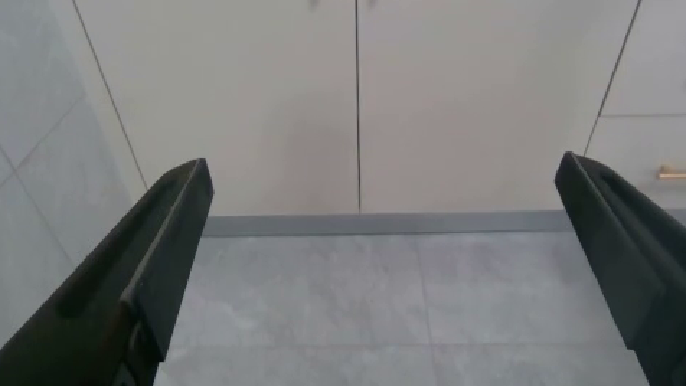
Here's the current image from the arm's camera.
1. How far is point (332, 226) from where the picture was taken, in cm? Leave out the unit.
105.0
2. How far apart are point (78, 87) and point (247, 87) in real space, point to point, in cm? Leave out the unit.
26.4
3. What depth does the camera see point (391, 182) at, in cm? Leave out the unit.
90.8
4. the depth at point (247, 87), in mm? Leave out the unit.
772
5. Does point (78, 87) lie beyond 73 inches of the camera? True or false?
False
